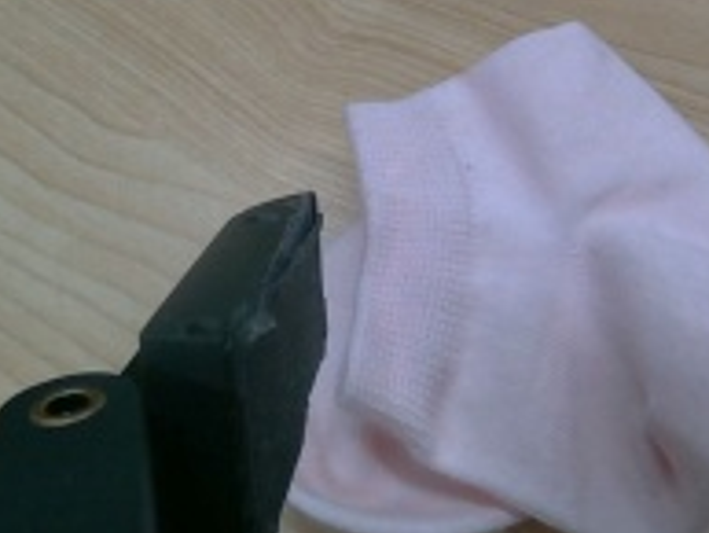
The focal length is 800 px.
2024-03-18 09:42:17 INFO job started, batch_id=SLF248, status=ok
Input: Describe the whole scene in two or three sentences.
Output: Pale pink socks with ribbed cuffs lie on a light wood-grain surface. A dark gripper part with a worn, angular tip reaches in from the lower left, next to a dark piece with a brass-coloured ring around a hole.
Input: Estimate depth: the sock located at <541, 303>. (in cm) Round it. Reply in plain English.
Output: I'd say 13 cm.
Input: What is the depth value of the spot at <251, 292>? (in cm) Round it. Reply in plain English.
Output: Maybe 8 cm.
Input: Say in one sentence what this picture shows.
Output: It shows a dark gripper finger close to pale pink socks resting on a wood-grain surface.
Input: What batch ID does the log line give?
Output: The batch ID is SLF248.
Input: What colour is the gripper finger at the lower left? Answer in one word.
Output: Black
